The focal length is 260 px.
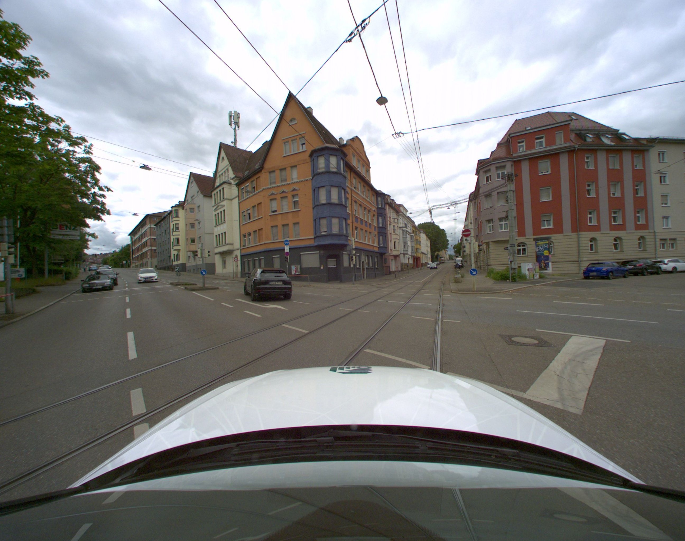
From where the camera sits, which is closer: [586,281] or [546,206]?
[586,281]

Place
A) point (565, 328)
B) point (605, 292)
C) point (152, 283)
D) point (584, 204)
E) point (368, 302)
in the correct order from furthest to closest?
1. point (584, 204)
2. point (152, 283)
3. point (605, 292)
4. point (368, 302)
5. point (565, 328)

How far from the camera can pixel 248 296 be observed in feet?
48.6

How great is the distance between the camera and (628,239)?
3074cm

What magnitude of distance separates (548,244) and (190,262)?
59843 mm

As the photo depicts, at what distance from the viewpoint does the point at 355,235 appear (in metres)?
33.8

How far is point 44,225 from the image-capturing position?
25.8 metres

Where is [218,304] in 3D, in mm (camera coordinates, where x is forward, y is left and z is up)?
(11982, 6013, -1626)

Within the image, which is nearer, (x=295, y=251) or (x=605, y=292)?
(x=605, y=292)

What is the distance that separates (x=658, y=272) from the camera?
24416 millimetres

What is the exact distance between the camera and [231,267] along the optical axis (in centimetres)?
3907

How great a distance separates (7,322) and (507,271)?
2934cm

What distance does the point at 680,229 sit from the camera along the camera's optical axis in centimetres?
3189

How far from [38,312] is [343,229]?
873 inches

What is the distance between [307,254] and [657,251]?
4236 cm

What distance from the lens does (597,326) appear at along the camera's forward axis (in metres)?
6.27

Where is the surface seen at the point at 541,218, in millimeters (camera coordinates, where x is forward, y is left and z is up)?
(31610, -23913, 6214)

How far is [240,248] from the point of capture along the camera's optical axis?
36679 millimetres

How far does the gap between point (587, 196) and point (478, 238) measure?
20798mm

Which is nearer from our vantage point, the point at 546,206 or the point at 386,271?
the point at 546,206

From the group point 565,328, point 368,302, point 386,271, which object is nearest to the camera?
point 565,328

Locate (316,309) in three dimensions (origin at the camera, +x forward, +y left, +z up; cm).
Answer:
(1040, 125, -161)

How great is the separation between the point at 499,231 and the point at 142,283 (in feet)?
139
